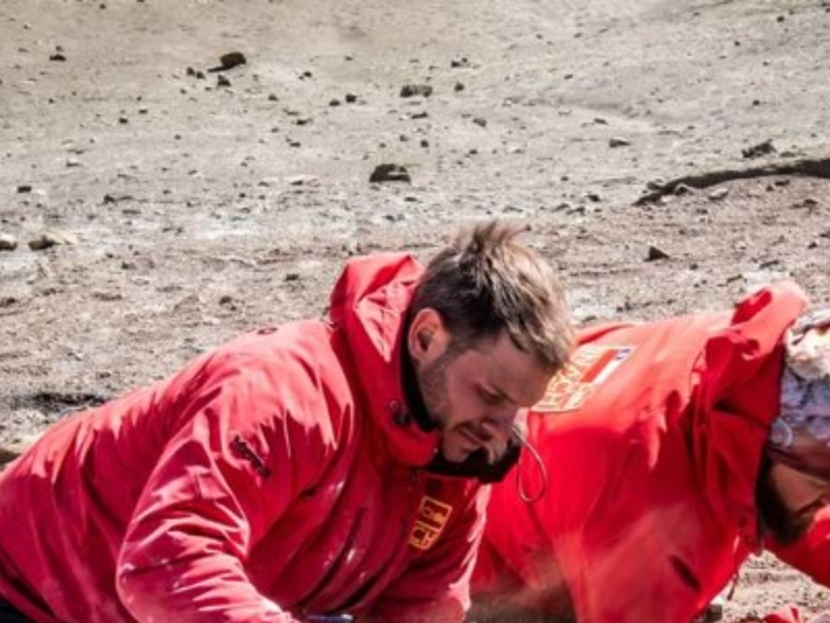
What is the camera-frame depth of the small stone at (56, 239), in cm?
843.0
